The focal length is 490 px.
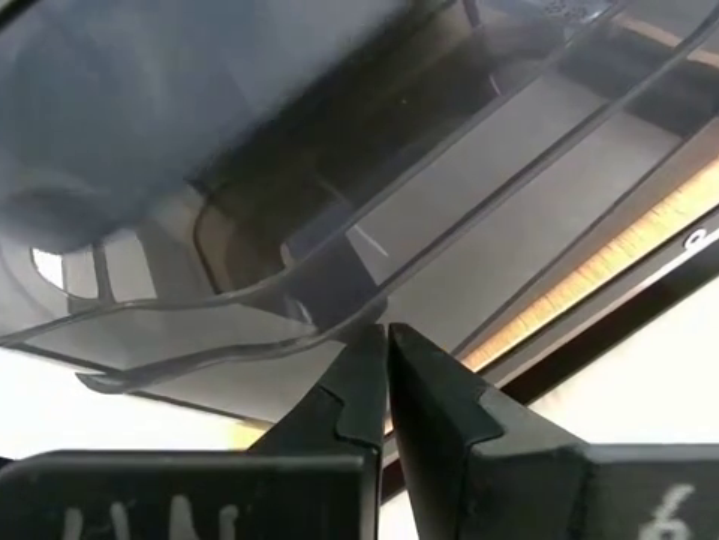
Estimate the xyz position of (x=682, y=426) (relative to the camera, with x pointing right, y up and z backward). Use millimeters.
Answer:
(106, -52, -162)

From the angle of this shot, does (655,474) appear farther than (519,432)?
No

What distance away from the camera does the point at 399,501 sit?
0.188m

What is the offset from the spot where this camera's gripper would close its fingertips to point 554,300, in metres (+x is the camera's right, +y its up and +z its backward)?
(0.053, 0.009, -0.046)

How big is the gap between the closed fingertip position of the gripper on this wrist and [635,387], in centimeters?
11.3

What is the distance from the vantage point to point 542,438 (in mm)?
62

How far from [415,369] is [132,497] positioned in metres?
0.055

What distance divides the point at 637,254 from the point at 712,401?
57 millimetres

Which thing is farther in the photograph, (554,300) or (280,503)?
(554,300)

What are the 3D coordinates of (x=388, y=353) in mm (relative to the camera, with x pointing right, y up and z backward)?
(6, -16, -96)

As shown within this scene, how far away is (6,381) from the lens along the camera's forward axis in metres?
0.357

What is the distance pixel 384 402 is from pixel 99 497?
0.044 m

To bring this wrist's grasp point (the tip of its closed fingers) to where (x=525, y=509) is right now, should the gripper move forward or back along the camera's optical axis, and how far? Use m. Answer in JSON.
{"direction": "back", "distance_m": 0.061}

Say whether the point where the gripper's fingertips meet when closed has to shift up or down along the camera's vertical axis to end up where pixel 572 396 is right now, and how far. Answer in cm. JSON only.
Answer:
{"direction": "down", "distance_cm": 2.8}

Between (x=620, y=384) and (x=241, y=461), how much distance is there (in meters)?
0.177

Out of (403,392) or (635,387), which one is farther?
(635,387)

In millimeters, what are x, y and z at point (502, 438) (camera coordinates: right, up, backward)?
(18, -21, -62)

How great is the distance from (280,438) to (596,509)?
1.45 inches

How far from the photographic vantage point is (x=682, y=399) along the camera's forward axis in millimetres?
166

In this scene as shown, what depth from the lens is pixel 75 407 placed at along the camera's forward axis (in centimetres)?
30.3

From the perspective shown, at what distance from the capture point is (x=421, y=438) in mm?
80

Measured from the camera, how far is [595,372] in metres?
0.183

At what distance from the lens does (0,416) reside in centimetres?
33.6

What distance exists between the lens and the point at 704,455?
38 millimetres

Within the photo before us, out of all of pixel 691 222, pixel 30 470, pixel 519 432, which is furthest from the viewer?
pixel 691 222

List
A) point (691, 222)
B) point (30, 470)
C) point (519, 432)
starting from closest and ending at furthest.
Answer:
point (30, 470), point (519, 432), point (691, 222)
